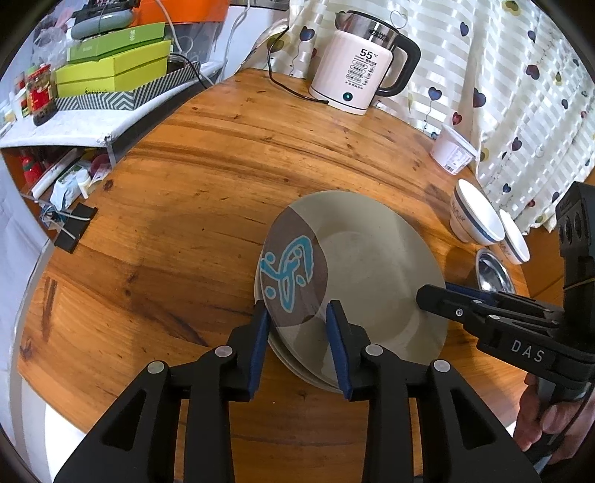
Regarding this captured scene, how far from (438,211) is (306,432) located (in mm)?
342

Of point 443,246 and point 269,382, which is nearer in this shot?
point 269,382

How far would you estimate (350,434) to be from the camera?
0.389 feet

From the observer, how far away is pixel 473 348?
18.6 centimetres

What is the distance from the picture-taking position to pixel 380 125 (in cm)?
44.6

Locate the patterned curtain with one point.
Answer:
[521, 74]

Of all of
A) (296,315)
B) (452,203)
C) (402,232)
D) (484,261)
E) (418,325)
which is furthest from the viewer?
(452,203)

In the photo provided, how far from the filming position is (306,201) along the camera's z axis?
15.8cm

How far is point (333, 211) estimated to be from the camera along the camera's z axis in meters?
0.167

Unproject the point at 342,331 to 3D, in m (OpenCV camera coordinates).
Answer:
(0.019, 0.035, 0.090)

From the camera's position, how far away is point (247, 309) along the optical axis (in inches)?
6.01

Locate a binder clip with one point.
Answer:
(73,230)

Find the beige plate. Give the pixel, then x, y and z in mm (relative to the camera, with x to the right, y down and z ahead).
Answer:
(372, 275), at (57, 19, 163)

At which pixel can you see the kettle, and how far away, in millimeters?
[362,70], 343 millimeters

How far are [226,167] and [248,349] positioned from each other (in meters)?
0.197

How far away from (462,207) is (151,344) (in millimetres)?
362

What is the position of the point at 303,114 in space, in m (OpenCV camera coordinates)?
(0.013, -0.232, 0.347)

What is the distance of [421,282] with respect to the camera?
169mm

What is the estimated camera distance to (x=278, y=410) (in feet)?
0.393

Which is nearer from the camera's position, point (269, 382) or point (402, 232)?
point (269, 382)

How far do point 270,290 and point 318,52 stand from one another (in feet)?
2.092
